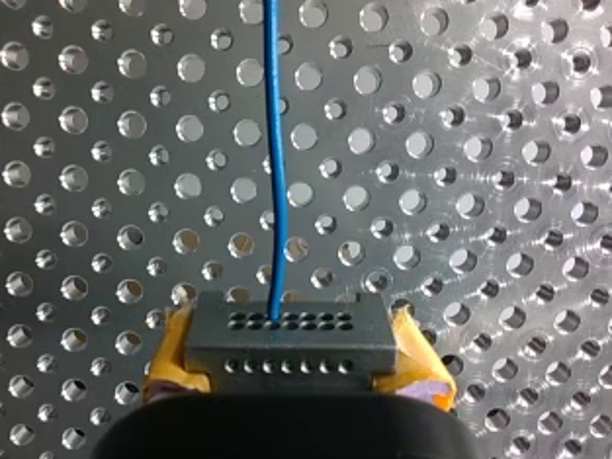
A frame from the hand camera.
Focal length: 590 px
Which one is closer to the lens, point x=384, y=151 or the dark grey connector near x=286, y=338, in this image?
That's the dark grey connector near x=286, y=338.

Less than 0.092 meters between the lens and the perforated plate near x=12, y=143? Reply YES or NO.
NO

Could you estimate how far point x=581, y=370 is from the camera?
It's roughly 0.224 meters from the lens.

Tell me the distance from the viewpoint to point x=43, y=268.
I'd estimate 0.211 meters.

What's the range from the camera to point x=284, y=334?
The camera is 0.112 meters from point x=284, y=334.

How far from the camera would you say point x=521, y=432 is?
Point x=521, y=432 sits about 0.227 meters away.

